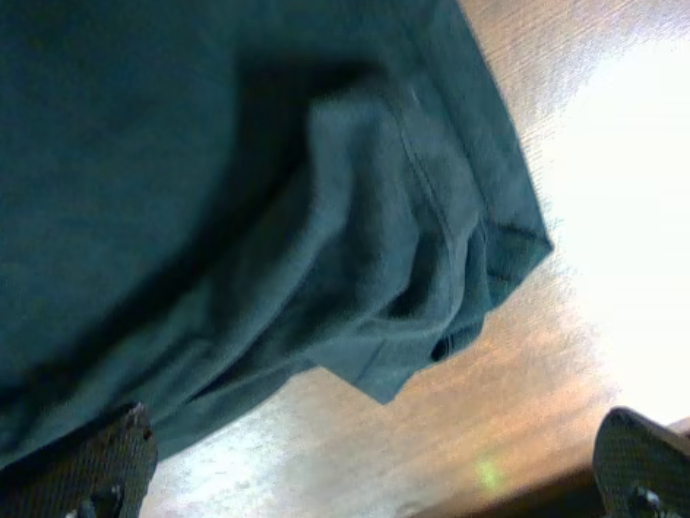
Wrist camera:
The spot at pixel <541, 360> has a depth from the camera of 277 mm.
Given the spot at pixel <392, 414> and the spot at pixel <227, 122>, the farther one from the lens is the spot at pixel <392, 414>.
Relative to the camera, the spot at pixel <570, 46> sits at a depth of 198 mm.
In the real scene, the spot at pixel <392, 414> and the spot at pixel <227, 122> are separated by 199 mm, point to point.
